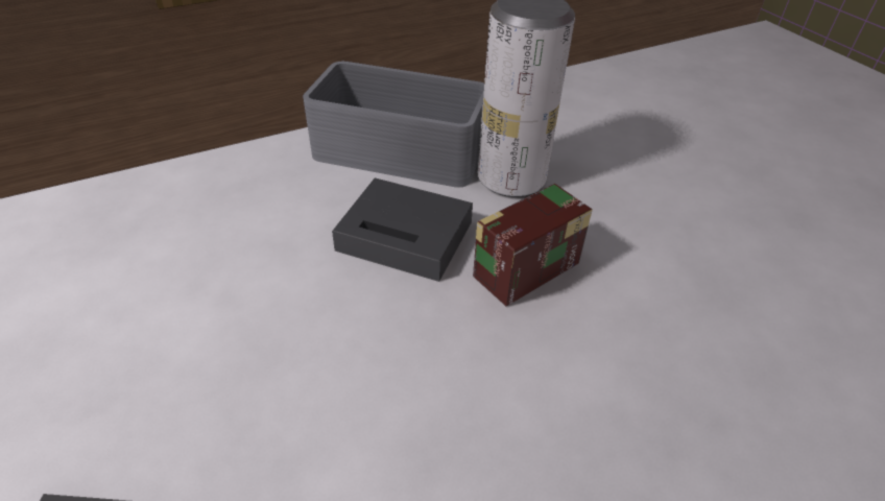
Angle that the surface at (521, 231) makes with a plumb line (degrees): 90°
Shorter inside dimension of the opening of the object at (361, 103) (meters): 0.061 metres
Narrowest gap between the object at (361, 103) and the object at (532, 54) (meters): 0.003 metres
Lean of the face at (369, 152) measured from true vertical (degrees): 0°
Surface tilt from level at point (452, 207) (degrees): 0°
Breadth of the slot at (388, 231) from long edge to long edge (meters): 0.007 metres
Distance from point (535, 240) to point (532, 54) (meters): 0.117 metres
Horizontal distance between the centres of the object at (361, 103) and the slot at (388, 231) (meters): 0.121 metres
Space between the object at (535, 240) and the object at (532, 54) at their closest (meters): 0.044 metres
